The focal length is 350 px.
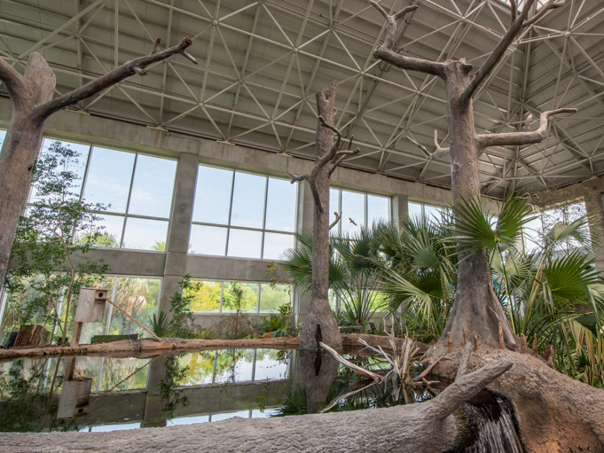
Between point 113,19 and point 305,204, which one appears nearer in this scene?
point 113,19

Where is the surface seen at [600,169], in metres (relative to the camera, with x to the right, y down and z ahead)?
(12.83, -2.44, 13.63)

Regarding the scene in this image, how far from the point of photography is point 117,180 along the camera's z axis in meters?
11.5

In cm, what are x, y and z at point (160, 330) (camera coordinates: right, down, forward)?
(-310, 232, 821)

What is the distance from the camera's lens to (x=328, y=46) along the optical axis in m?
10.6

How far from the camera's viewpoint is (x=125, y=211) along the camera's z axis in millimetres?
11294

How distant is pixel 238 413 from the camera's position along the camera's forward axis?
2562 mm

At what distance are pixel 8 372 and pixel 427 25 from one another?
1172 cm

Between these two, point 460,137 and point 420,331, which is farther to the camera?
point 420,331

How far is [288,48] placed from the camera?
1012 centimetres

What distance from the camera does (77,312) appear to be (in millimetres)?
6435

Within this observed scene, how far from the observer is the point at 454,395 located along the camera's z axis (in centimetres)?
160

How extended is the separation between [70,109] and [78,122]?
44 centimetres

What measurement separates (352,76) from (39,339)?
1017cm

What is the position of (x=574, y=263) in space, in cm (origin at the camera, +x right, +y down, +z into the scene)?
(215, 29, 253)

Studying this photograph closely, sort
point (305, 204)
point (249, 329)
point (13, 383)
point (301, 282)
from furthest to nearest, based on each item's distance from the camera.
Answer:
1. point (305, 204)
2. point (249, 329)
3. point (301, 282)
4. point (13, 383)

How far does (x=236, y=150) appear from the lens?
12708mm

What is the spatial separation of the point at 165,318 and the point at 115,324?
177cm

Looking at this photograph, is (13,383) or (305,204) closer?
(13,383)

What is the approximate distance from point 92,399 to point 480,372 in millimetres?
3021

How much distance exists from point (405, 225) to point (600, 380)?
3.70m

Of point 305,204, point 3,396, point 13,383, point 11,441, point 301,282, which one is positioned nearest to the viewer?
point 11,441

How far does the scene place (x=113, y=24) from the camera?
9670 millimetres
